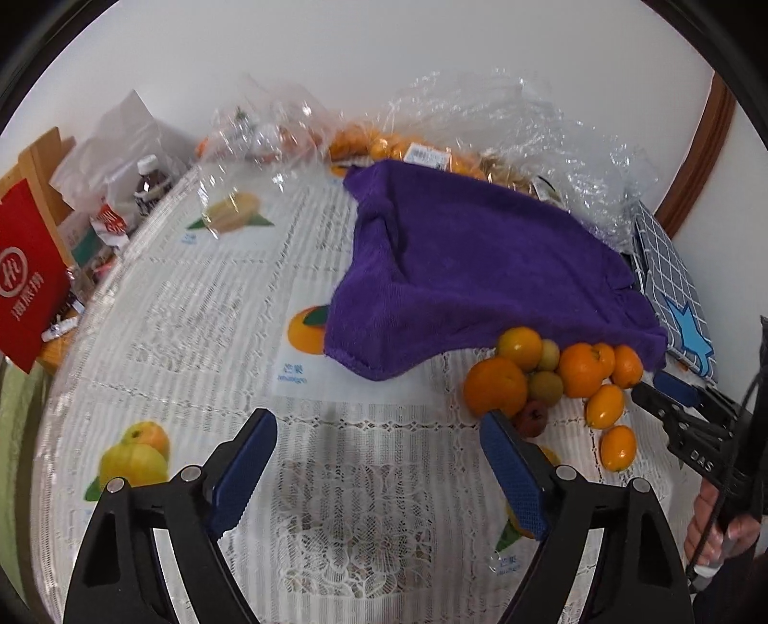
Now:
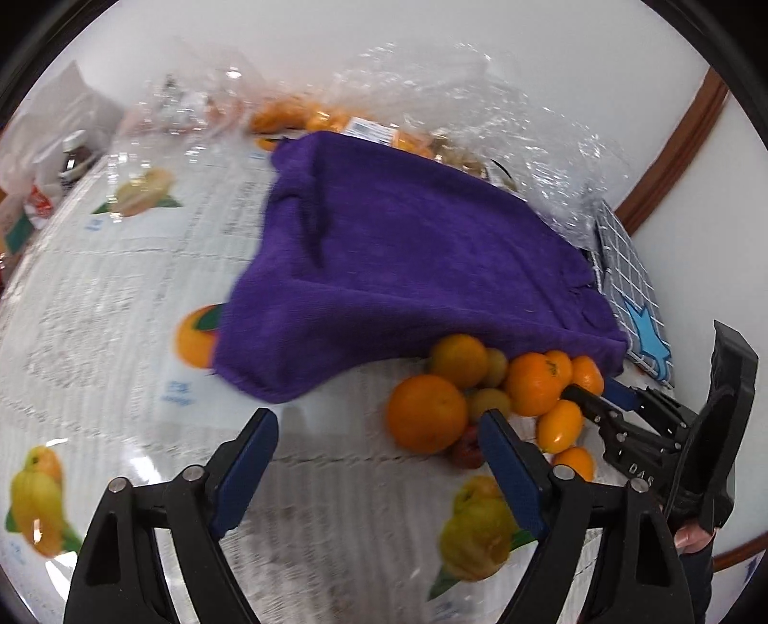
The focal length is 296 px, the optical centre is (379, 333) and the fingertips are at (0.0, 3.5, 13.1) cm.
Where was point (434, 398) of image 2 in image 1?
[500, 376]
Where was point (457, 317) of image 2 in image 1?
[517, 314]
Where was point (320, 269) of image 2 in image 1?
[406, 276]
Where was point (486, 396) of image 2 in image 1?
[542, 379]
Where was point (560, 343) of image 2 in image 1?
[603, 335]
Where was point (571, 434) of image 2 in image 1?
[613, 414]
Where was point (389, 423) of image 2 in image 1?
[465, 398]
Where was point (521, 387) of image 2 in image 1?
[571, 371]
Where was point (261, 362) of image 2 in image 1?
[366, 348]
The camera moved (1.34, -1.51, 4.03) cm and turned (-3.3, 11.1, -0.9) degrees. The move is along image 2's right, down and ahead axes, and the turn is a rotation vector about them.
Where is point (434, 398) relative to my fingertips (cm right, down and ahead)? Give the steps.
In image 1: (500, 376)
Lens distortion: small
Without the rotation = (500, 376) rotated by (3.3, -11.1, 0.9) degrees = (436, 358)
Shift in y = 358 - 398 = -40 px
Pixels from centre = 358 - 333 = 25 px
Depth = (focal length * move down - pixels from centre * move ahead) / shift = (296 * (-1.51) - 25 * 4.03) / (-40) = (-446.96 - 100.75) / (-40) = -547.71 / (-40) = 13.7 cm
Right of the camera = (x - centre x) * depth / focal length = (434 - 379) * 13.7 / 296 = 2.5 cm
Down from the camera = (y - centre y) * depth / focal length = (398 - 333) * 13.7 / 296 = 3.0 cm
From the fingertips = (right, down, depth) - fingertips = (2.5, 3.0, 13.7) - (0.0, 3.5, 13.1) = (2.5, -0.5, 0.6) cm
Would closing now pinch that exact spot? maybe
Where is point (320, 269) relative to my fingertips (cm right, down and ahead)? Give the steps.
In image 1: (406, 276)
Lens distortion: too large to triangulate
Depth by eye ~ 17.7 cm
Right of the camera ~ -3.6 cm
Down from the camera ~ -4.0 cm
From the fingertips = (right, down, depth) - fingertips = (-3.6, -4.0, 17.7) - (0.0, 3.5, 13.1) = (-3.6, -7.5, 4.6) cm
Would closing now pinch that exact spot? no
